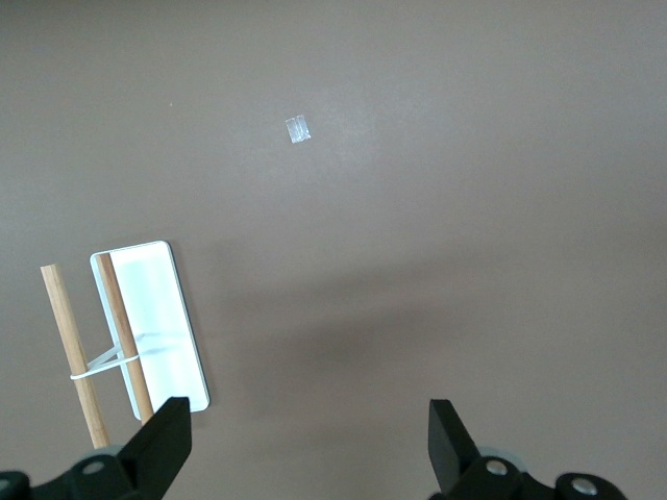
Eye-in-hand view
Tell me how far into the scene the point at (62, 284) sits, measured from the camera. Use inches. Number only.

16.2

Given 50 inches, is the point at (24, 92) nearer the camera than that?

yes

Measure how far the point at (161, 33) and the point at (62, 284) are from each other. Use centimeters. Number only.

31.8

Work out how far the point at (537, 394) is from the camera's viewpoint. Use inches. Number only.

21.6

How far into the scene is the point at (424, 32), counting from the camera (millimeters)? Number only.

483

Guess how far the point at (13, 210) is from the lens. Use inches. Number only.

20.7

